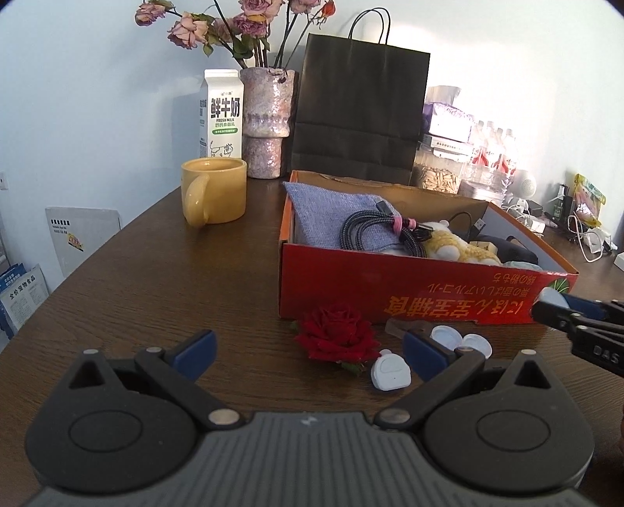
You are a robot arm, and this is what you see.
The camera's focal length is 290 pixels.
Q: i need the depth for the wooden table at (155,281)
Report lengths in cm. Roughly is fine.
A: The distance from the camera to the wooden table at (155,281) is 26 centimetres.
Q: Of the surface at (292,194) and the red rose at (337,335), which lies nearer to the camera?
A: Between the surface at (292,194) and the red rose at (337,335), the one that comes first in depth is the red rose at (337,335).
Q: Need to know the nearer one: the surface at (506,137) or the white case at (390,374).
A: Measured from the camera, the closer of the surface at (506,137) and the white case at (390,374) is the white case at (390,374).
Q: How far away from the viewer does the surface at (382,268) sit, in cm? Roughly is fine.
A: The distance between the lens and the surface at (382,268) is 21 centimetres.
Q: What's the range from the camera to the surface at (118,248), in cm? Roughly is fine.
A: From the lens, the surface at (118,248) is about 31 centimetres away.
Q: What's the depth of the surface at (187,286) in this frame, in cm? Roughly is fine.
A: The distance between the camera and the surface at (187,286) comes out to 26 centimetres.
